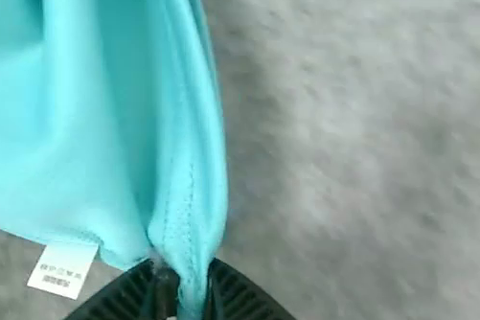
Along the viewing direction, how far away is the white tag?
155 mm

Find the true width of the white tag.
18 mm

